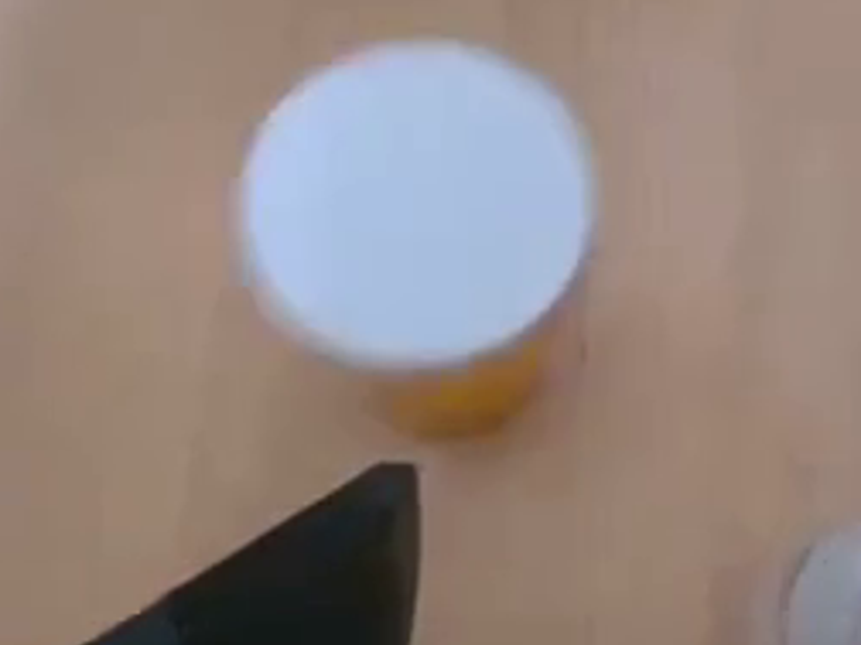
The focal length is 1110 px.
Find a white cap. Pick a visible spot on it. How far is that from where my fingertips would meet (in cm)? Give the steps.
Where the fingertips would meet: at (680, 547), depth ≈ 10.9 cm
White cap: at (415, 196), depth ≈ 13.6 cm
Forward = object depth - fingertip depth = 13.6 - 10.9 = 2.7 cm
Right of the fingertips ≈ -3.0 cm
Down from the fingertips ≈ -3.8 cm
Straight-line distance = √(forward² + right² + down²) = √(2.7² + (-3.0)² + (-3.8)²) = 5.5 cm
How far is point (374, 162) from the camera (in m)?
0.138
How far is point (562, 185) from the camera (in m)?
0.138
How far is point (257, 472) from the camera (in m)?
0.192
